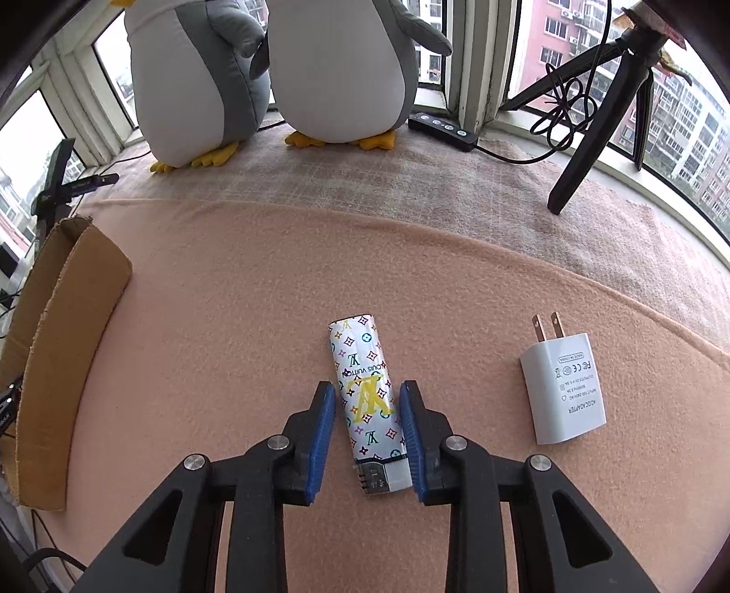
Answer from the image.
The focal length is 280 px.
Q: If a robot told to pick up whichever of the patterned lighter or the white charger is on the right grabbed the wrong one, which did it grab? Format: JSON
A: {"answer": "the patterned lighter"}
Q: Suppose the white charger is dragged straight away from the patterned lighter. Which way does it move in the camera's view, left or right? Format: JSON
A: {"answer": "right"}
